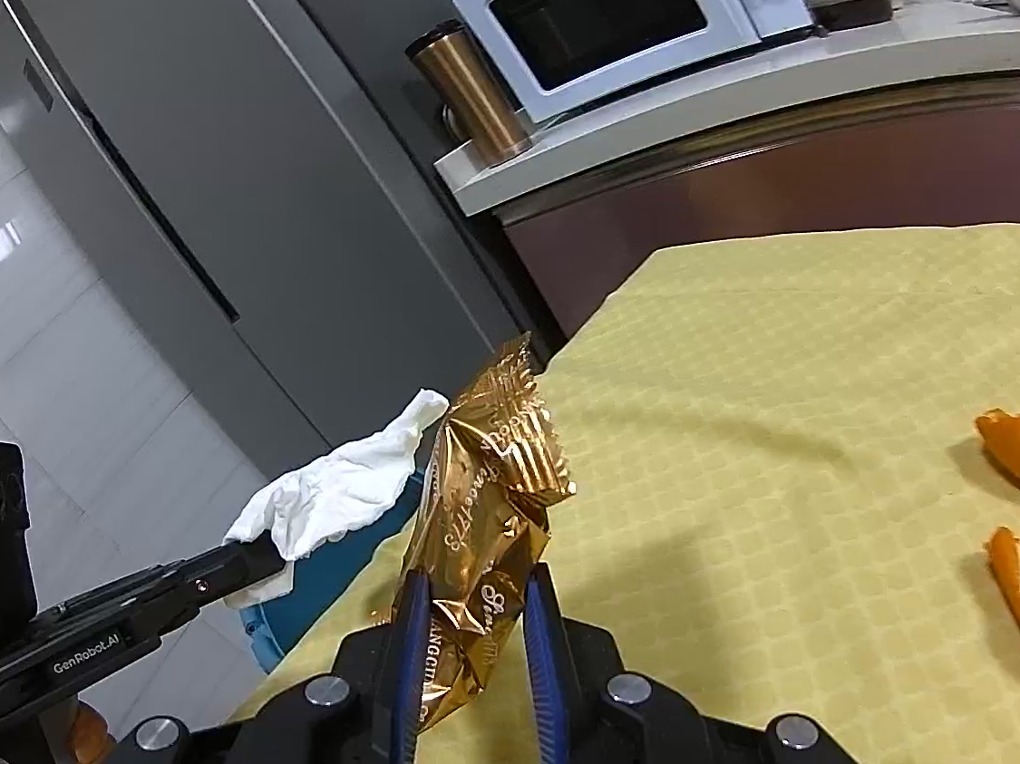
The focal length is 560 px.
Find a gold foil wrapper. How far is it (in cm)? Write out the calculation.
Position in the image: (491, 494)
Edge pixels: (417, 514), (540, 558)
Apparent span = √((540 - 417)² + (558 - 514)²) = 131 px
Actual span ≈ 3.1 cm
Distance from the camera = focal length × actual span / apparent span = 560 × 3.1 / 131 = 13.3 cm
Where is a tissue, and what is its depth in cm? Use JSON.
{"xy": [342, 489], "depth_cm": 20.7}
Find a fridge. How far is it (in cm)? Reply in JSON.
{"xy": [151, 140], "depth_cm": 70.2}
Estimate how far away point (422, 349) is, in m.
0.79
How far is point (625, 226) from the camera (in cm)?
60.5
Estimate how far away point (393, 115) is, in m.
0.62
